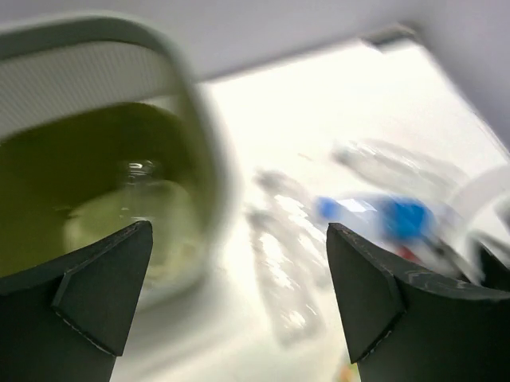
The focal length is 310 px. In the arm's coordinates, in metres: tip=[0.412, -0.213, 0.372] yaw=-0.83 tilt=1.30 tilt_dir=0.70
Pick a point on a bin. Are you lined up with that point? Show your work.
Bin: pixel (203, 128)
Going straight down, the gripper lands at: (219, 299)
Offset right in the picture ≈ -0.024 m
Offset up in the picture ≈ 0.114 m
Picture right, in the arm's axes = (cos(yaw), sin(yaw)) = (cos(-0.83), sin(-0.83)) = (0.675, -0.738)
Picture up, in the arm's axes = (-sin(yaw), cos(yaw)) = (0.738, 0.675)
Move = offset right × picture right + offset up × picture up = -0.024 × (0.675, -0.738) + 0.114 × (0.738, 0.675) = (0.068, 0.095) m
New position = tip + move = (0.412, -0.213) + (0.068, 0.095) = (0.480, -0.118) m
Length of the move = √(0.068² + 0.095²) = 0.117 m
Lined up (within 0.02 m)? 0.117 ≥ 0.02, so no
